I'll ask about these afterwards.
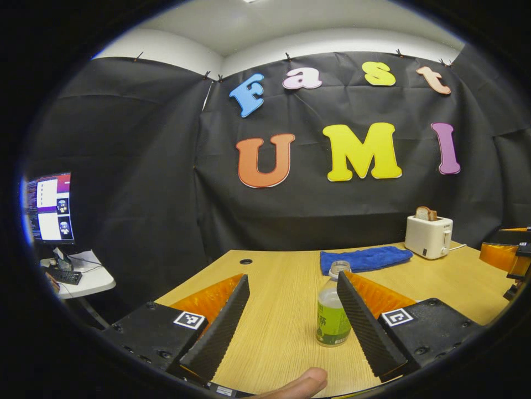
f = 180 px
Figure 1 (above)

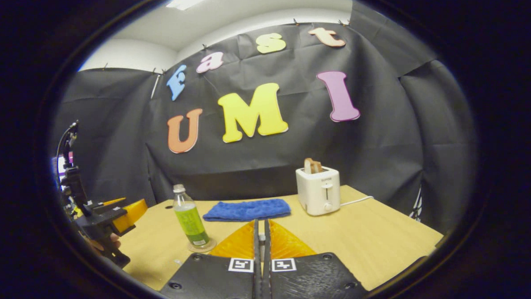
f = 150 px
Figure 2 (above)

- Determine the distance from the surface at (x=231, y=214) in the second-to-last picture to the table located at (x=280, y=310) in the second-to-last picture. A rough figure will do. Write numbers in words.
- Fifty-seven centimetres.
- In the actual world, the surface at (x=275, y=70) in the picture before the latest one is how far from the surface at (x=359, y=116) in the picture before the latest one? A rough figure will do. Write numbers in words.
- Sixty centimetres.
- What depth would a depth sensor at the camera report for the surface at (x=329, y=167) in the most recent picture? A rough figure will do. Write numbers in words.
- Sixty-two centimetres.
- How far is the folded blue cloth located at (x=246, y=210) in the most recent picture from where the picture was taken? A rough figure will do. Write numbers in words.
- Fifty-three centimetres.
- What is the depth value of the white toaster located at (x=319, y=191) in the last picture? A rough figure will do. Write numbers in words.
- Forty centimetres.
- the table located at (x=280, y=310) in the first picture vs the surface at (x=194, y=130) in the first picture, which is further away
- The surface at (x=194, y=130) in the first picture.
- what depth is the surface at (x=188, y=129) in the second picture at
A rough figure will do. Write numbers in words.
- Eighty-two centimetres.
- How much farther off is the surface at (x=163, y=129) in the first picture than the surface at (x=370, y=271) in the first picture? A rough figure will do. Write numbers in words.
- Twenty-five centimetres.
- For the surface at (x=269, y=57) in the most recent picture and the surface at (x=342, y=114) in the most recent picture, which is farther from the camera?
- The surface at (x=269, y=57) in the most recent picture.
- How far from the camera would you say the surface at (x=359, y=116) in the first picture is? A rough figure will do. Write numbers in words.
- Sixty-two centimetres.
